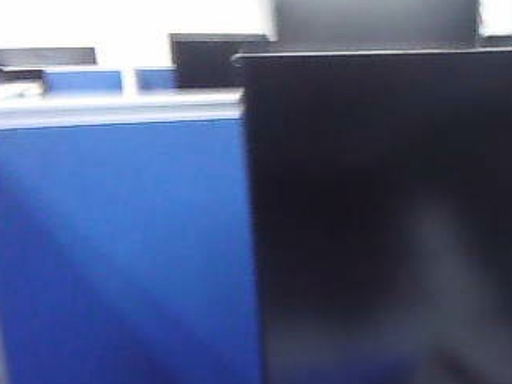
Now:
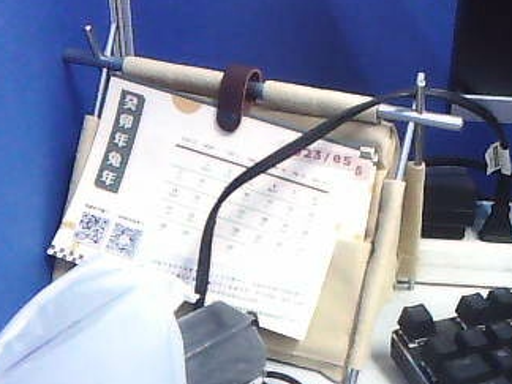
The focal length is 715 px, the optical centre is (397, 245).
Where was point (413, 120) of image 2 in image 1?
out of view
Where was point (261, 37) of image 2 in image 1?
out of view
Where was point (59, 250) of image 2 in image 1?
out of view
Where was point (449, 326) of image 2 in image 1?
out of view
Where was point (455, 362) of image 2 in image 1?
out of view
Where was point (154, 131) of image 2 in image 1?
out of view
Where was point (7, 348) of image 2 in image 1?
out of view
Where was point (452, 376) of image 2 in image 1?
out of view
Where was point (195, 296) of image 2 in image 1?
out of view
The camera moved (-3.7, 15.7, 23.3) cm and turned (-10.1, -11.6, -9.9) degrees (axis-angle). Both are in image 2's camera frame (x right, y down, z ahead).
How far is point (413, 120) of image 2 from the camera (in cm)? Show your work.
In image 1: out of view, so can't triangulate
Estimated depth ≈ 39.8 cm
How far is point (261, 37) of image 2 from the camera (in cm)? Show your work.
In image 1: out of view, so can't triangulate
Estimated depth ≈ 56.8 cm
